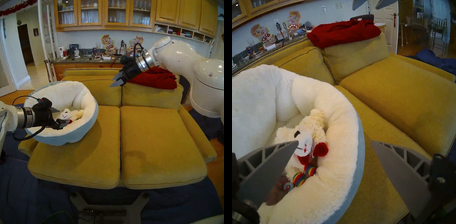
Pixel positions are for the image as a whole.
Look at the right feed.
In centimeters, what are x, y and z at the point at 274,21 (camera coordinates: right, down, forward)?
(-105.7, -141.7, 134.5)

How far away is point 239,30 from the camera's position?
106.8 centimetres

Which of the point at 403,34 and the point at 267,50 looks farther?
the point at 403,34

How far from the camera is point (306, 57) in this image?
0.637 m

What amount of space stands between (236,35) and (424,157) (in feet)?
7.270

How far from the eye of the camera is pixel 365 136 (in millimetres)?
424

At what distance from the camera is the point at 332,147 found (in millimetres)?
219

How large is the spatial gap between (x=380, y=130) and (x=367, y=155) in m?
0.119

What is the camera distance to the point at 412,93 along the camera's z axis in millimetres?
556

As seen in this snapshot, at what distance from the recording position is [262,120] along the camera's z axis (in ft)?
0.920

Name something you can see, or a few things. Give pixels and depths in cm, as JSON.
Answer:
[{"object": "rainbow-trimmed toy", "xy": [302, 175], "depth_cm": 22.6}]

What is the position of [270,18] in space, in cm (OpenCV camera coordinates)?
(-110.0, -144.0, 128.4)

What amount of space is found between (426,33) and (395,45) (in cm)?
170.6

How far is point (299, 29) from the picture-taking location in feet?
5.196

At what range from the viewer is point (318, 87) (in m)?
0.338

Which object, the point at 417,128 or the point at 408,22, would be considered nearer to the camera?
the point at 417,128

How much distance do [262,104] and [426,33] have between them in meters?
4.418

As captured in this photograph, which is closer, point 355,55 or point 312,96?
point 312,96
